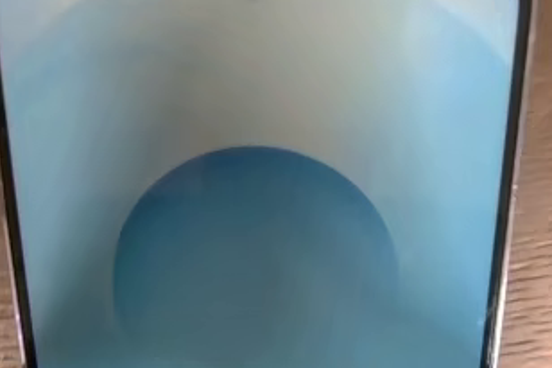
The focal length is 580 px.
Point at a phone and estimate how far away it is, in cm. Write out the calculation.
Pixel: (255, 83)
Edge pixels: (8, 236), (506, 236)
Span in the image = 506 - 8 = 498 px
Actual span ~ 7.2 cm
Depth = focal length * actual span / span in the image = 580 * 7.2 / 498 = 8.4 cm
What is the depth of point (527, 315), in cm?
12.0
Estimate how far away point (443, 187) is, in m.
0.08
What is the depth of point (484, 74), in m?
0.08
